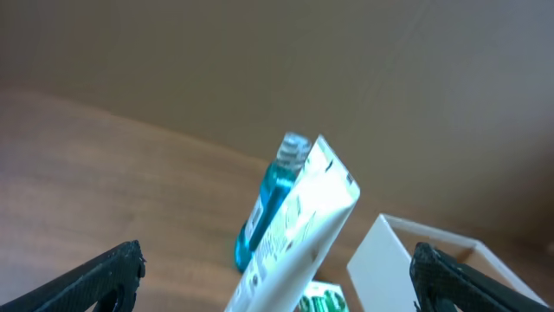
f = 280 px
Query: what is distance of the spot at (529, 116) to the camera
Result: 65.2 centimetres
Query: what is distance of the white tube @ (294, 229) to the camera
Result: 17.3 centimetres
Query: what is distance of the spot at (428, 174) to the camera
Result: 70.8 centimetres
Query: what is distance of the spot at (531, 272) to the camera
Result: 65.1 centimetres
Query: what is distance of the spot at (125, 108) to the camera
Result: 57.6 centimetres
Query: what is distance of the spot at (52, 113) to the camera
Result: 49.7 centimetres
